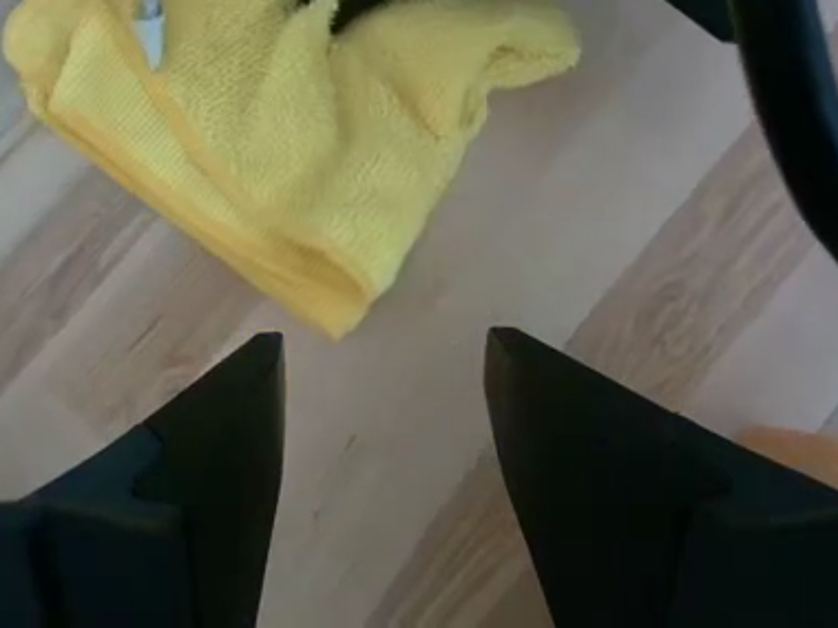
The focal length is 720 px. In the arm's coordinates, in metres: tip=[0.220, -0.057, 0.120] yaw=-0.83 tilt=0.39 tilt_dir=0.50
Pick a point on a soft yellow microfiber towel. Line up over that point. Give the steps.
Soft yellow microfiber towel: pixel (288, 140)
Going straight down, the gripper lands at: (312, 307)
Gap right in the image ≈ -0.007 m
Gap up in the image ≈ 0.054 m
Image right, in the arm's axes = (cos(yaw), sin(yaw)) = (cos(-0.83), sin(-0.83)) = (0.675, -0.738)
Image up, in the arm's axes = (-sin(yaw), cos(yaw)) = (0.738, 0.675)
Move = gap right * image right + gap up * image up = -0.007 * (0.675, -0.738) + 0.054 * (0.738, 0.675) = (0.035, 0.042) m
New position = tip + move = (0.220, -0.057) + (0.035, 0.042) = (0.255, -0.015) m
Length of the move = sqrt(0.035^2 + 0.042^2) = 0.055 m
Lined up before moving (within 0.02 m)? 0.055 >= 0.02, so no
